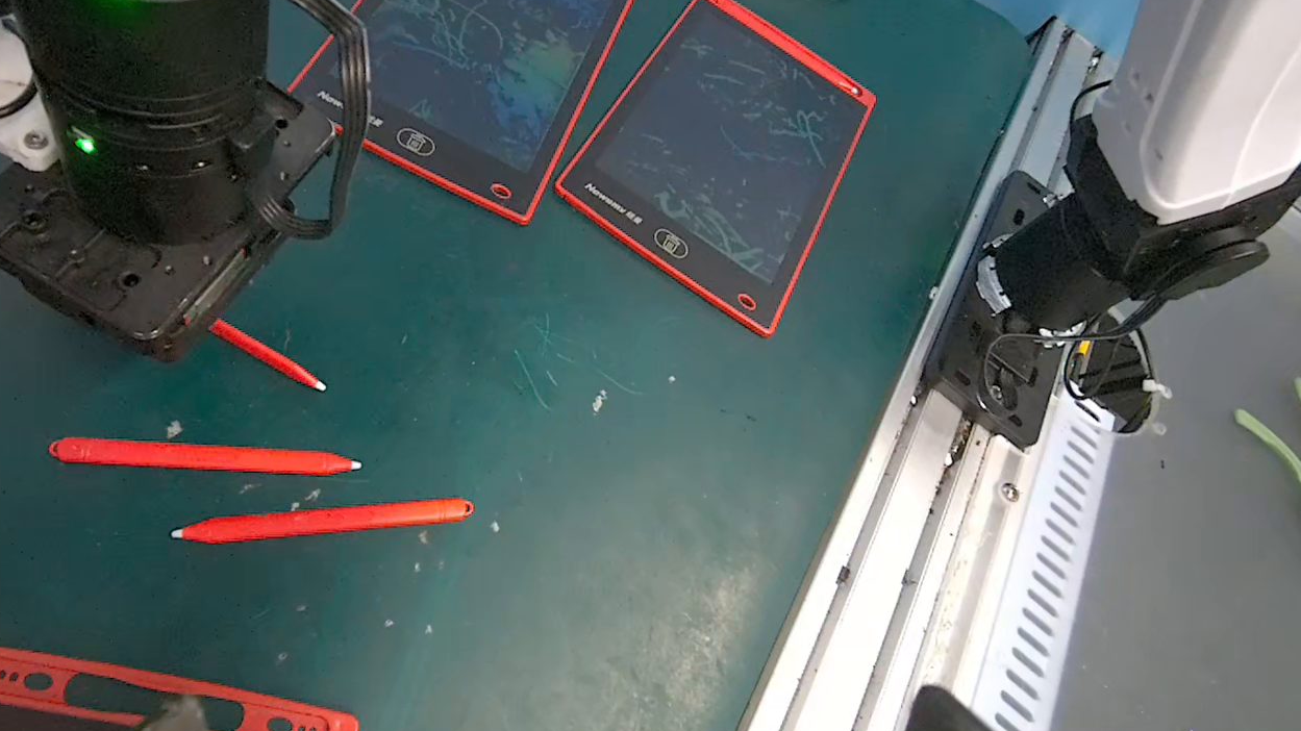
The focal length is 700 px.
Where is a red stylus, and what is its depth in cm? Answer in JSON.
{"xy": [425, 510], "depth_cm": 29.5}
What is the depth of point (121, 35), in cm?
15.1
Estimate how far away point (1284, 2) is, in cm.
22.2
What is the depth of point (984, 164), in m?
0.50
